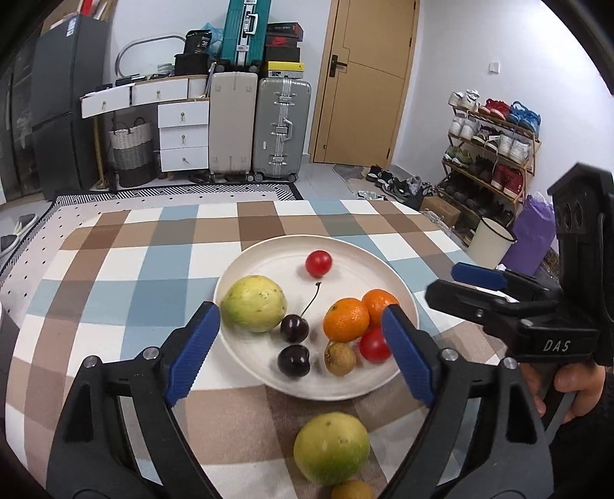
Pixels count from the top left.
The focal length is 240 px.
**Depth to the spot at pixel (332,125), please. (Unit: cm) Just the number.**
260.9

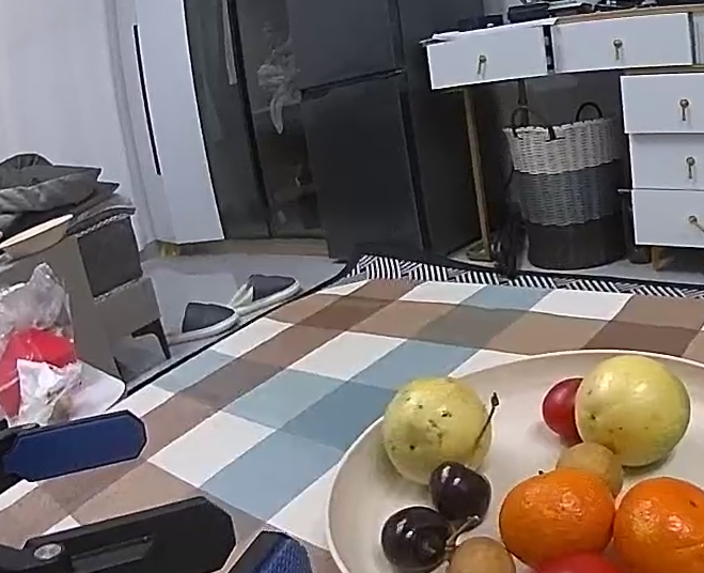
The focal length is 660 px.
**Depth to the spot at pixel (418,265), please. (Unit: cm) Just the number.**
251.7

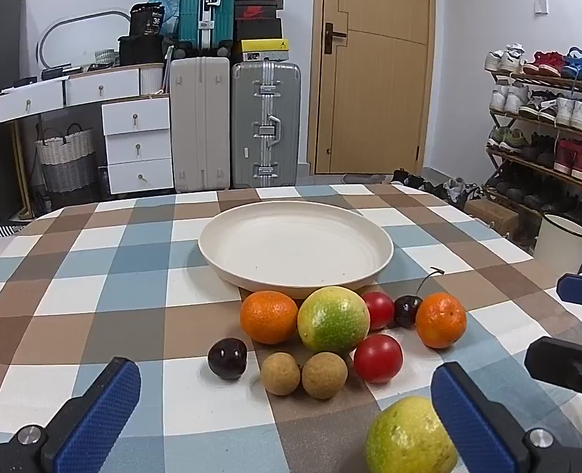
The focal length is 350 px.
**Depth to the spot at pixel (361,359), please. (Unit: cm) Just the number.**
24.3

